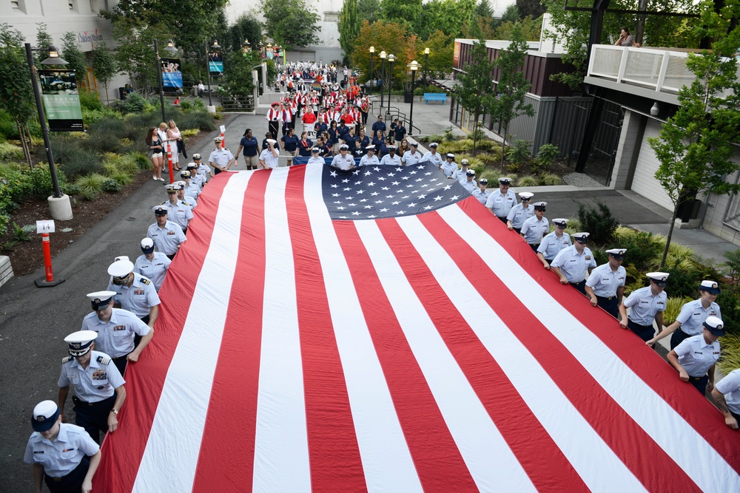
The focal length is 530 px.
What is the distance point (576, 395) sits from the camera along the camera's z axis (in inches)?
203

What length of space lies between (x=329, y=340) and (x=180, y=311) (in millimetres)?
1797

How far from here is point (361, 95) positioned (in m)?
36.8

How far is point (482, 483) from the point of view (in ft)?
13.7

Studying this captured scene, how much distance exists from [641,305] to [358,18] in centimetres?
6534

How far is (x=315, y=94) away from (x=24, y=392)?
29348mm

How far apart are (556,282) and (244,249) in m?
4.58

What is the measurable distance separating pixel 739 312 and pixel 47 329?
407 inches

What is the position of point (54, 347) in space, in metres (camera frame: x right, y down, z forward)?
(-4.37, 1.39, 7.33)

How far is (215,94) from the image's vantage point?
40.2 metres

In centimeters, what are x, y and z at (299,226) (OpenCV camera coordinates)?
(-123, -35, 921)

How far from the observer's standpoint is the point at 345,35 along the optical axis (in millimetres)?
68500

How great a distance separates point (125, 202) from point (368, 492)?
12060mm

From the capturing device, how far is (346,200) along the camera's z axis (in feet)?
35.2

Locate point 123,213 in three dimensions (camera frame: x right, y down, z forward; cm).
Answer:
(-608, -82, 1307)

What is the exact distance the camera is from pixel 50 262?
9.38 meters

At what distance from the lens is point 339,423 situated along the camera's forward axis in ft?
15.5

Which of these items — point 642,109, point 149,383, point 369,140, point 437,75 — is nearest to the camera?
point 149,383

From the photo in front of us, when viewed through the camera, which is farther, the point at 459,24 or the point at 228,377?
the point at 459,24

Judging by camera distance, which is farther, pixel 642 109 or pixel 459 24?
pixel 459 24

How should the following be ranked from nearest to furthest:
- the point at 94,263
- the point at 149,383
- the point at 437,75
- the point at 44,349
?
the point at 149,383 → the point at 44,349 → the point at 94,263 → the point at 437,75

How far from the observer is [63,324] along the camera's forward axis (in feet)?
26.0

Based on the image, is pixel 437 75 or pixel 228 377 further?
pixel 437 75
